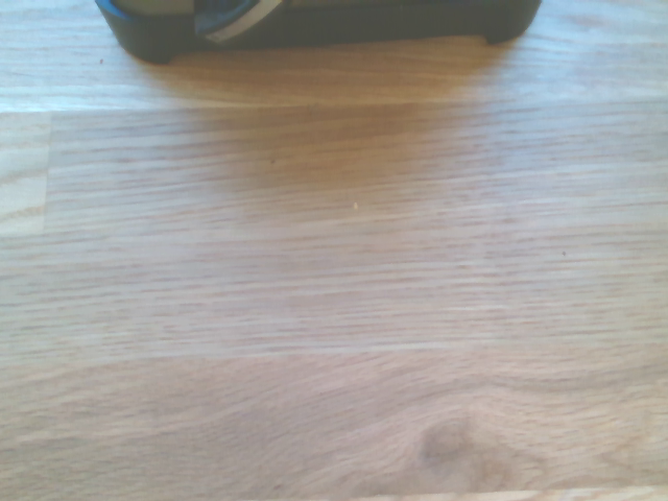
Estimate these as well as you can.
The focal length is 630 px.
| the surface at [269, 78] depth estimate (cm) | 25.6 |
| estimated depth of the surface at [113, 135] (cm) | 25.1 |
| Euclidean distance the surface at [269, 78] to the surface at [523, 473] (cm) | 17.7 |
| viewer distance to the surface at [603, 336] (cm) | 23.5 |
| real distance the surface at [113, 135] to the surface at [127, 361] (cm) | 8.9 |
